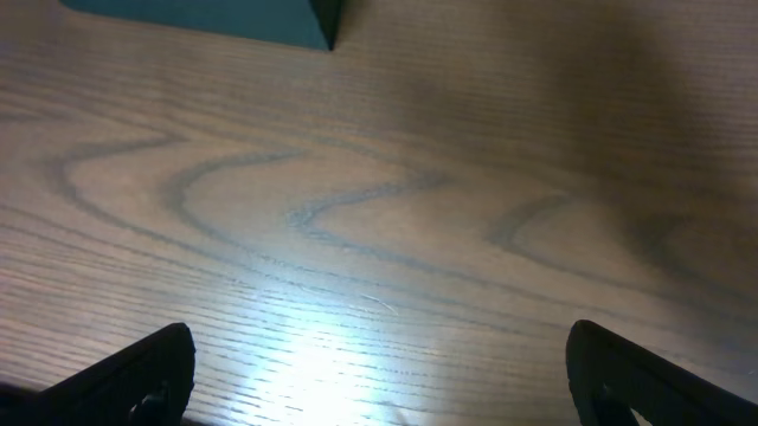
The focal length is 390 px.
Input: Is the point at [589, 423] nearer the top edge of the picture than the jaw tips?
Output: No.
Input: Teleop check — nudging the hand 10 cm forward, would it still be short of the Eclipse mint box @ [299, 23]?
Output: Yes
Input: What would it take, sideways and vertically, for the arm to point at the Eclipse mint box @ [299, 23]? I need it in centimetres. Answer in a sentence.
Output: The in-plane displacement between the gripper axis and the Eclipse mint box @ [299, 23] amounts to 5.0 cm to the left and 7.9 cm up.
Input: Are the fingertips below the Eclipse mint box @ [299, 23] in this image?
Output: Yes.
